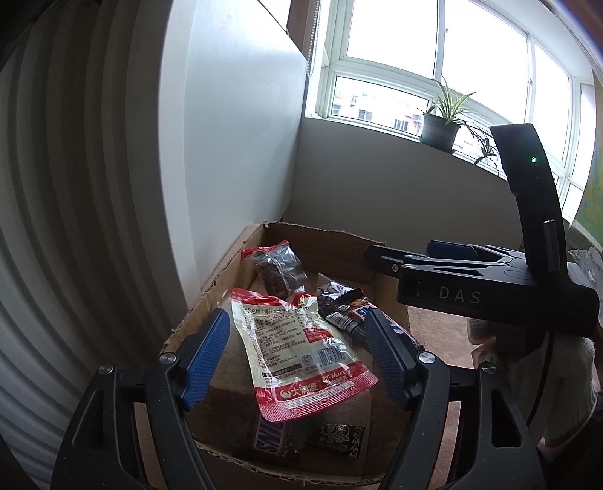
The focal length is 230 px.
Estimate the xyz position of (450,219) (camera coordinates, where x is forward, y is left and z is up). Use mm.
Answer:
(760, -600, 119)

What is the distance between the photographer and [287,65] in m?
0.402

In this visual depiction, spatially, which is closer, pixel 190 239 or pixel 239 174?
pixel 190 239

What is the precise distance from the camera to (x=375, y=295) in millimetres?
275

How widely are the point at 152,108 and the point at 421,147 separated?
797 millimetres

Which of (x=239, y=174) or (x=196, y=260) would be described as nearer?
(x=196, y=260)

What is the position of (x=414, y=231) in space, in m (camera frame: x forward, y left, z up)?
(0.816, -0.455, 0.073)

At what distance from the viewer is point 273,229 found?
30.0 centimetres

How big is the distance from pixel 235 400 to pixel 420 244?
34.93 inches

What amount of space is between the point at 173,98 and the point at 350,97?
148.4cm

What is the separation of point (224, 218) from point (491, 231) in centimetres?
102.9

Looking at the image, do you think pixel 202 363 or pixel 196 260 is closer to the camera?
pixel 202 363

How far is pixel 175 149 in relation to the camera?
0.159 metres

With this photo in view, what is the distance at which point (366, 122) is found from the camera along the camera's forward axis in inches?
51.36

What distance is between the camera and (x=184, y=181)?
7.42 inches

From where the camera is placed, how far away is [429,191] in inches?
28.59

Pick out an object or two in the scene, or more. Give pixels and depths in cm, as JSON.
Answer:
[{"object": "black candy wrapper", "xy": [337, 437], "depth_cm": 12.7}]

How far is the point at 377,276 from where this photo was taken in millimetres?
291
